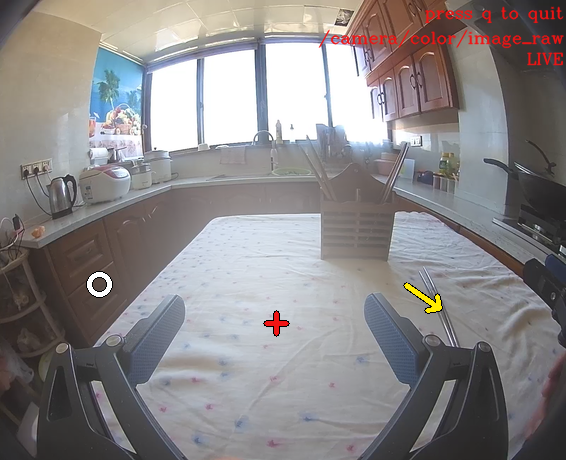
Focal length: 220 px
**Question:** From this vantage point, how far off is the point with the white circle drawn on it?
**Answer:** 76.5 cm

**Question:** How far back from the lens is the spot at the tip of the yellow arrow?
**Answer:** 23.5 cm

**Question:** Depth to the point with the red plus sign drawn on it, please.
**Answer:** 25.4 cm

